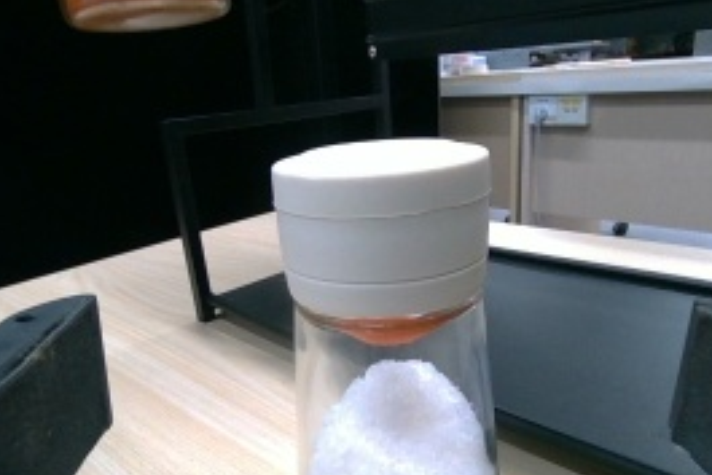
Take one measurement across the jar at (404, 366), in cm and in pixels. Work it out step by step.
True size ~ 5.4 cm
Opposite edges: (297, 370), (488, 364)
Size in pixels = sqrt((488 - 297)**2 + (370 - 364)**2) = 191 px
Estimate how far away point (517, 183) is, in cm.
175.7
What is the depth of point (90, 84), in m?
1.33
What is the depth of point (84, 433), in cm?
8.7
